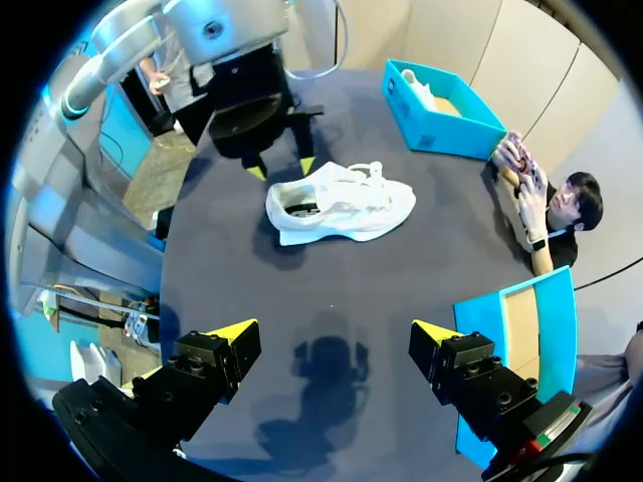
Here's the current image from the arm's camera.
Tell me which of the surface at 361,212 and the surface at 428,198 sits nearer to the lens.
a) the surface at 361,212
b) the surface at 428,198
a)
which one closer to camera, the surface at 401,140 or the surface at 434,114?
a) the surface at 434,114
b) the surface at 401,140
a)
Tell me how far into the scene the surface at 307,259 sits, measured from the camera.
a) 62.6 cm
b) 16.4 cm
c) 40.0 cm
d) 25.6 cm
c)
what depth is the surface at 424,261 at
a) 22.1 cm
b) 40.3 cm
b)
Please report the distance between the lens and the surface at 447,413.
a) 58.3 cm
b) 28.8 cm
b)
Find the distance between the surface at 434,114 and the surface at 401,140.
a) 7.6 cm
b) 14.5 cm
b)
